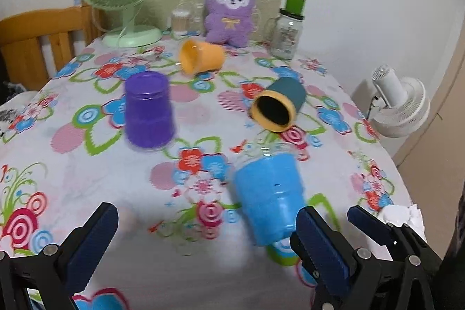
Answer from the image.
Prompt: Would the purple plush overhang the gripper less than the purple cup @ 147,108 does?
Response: no

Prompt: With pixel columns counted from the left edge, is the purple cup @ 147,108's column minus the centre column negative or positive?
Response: negative

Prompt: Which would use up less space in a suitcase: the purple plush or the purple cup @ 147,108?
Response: the purple cup

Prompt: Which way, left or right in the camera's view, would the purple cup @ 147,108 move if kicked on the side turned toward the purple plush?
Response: left

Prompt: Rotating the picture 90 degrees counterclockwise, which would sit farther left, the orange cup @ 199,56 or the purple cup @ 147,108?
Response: the orange cup

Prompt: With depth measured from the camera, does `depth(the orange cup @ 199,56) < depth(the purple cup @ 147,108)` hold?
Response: no

